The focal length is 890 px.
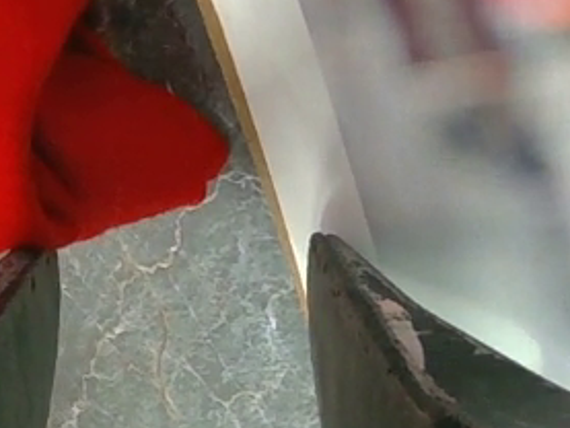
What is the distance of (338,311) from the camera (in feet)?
0.394

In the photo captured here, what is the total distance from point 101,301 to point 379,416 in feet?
0.393

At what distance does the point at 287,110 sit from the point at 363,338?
56 mm

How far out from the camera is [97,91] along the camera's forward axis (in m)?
0.151

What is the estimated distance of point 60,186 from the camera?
0.145 meters

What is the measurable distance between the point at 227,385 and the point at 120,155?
64mm

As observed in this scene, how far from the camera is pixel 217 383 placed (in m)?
0.192

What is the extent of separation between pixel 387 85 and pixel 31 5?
2.33 inches

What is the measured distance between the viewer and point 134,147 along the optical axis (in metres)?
0.150

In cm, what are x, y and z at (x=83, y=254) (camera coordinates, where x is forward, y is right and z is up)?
(20.1, -4.7, -0.9)

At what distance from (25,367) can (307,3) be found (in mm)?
68

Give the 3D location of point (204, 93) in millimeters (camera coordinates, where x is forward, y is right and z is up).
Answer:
(158, -15, 22)

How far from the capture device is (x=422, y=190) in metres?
0.140

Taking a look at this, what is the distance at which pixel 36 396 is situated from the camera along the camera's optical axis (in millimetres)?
121

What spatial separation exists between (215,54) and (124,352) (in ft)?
0.280

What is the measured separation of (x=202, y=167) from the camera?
15.6 cm

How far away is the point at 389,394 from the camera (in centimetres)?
9.2

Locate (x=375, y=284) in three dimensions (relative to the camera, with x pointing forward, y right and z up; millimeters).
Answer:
(120, 11, -9)
